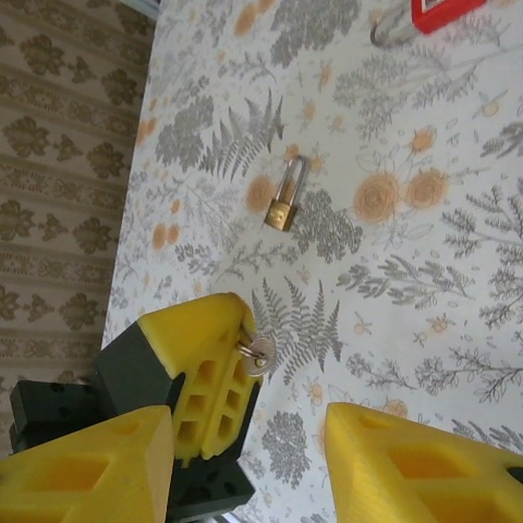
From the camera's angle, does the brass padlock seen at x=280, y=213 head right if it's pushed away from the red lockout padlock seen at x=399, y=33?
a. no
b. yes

a

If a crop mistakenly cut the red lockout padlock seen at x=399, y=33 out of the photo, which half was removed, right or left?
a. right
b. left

a

